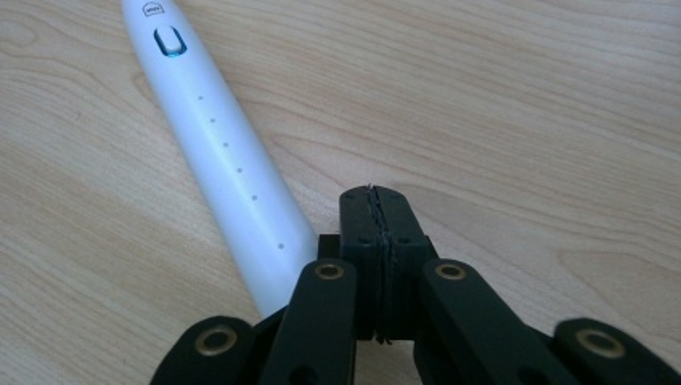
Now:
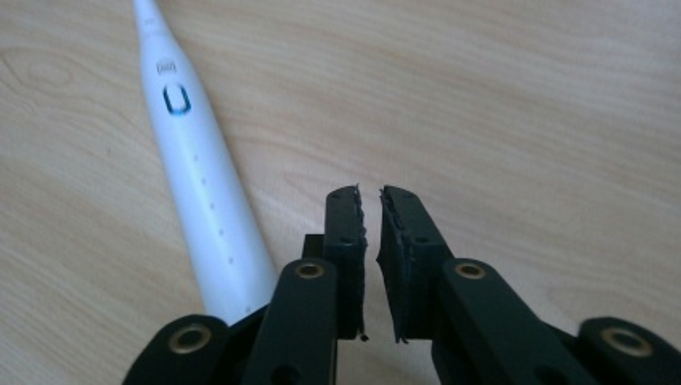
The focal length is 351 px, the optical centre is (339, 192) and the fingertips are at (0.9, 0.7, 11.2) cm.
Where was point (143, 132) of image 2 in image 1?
[117, 94]
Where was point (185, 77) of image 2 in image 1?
[176, 21]
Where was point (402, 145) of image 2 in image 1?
[398, 101]
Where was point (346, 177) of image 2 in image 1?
[337, 137]
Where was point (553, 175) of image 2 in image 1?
[562, 131]
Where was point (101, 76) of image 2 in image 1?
[71, 35]
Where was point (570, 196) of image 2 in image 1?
[581, 153]
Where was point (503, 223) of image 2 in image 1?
[508, 184]
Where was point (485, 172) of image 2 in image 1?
[488, 129]
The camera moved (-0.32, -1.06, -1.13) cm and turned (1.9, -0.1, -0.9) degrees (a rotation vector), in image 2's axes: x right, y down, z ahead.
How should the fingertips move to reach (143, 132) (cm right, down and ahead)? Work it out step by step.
Match in image 1: (117, 94)
Lens distortion: small
With the camera's turn undone = (117, 94) rotated by (-1.9, 0.1, 0.9) degrees = (121, 103)
Parallax in y = 103 - 132 = -29 px
Pixels from centre = 103 - 192 = -89 px
Depth = (focal length * move down - pixels from centre * move ahead) / parallax = (351 * (-1.06) - (-89) * (-1.13)) / (-29) = (-372.06 - 100.57) / (-29) = -472.63 / (-29) = 16.3 cm
Right of the camera = (x - centre x) * depth / focal length = (143 - 339) * 16.3 / 351 = -9.1 cm
Down from the camera = (y - centre y) * depth / focal length = (132 - 192) * 16.3 / 351 = -2.8 cm
From the fingertips = (right, down, depth) - fingertips = (-9.1, -2.8, 16.3) - (0.9, 0.7, 11.2) = (-10.0, -3.5, 5.1) cm
Between the fingers? no
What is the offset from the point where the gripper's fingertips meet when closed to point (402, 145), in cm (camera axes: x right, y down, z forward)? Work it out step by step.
Match in image 1: (398, 101)
Lens distortion: small
With the camera's turn undone = (398, 101) rotated by (-1.9, 0.1, 0.9) degrees = (399, 114)
Parallax in y = 114 - 145 = -31 px
Pixels from centre = 114 - 192 = -78 px
Depth = (focal length * move down - pixels from centre * move ahead) / parallax = (351 * (-1.06) - (-78) * (-1.13)) / (-31) = (-372.06 - 88.14) / (-31) = -460.2 / (-31) = 14.8 cm
Right of the camera = (x - centre x) * depth / focal length = (402 - 339) * 14.8 / 351 = 2.7 cm
Down from the camera = (y - centre y) * depth / focal length = (145 - 192) * 14.8 / 351 = -2.0 cm
From the fingertips = (right, down, depth) - fingertips = (2.7, -2.0, 14.8) - (0.9, 0.7, 11.2) = (1.8, -2.7, 3.6) cm
Between the fingers? no
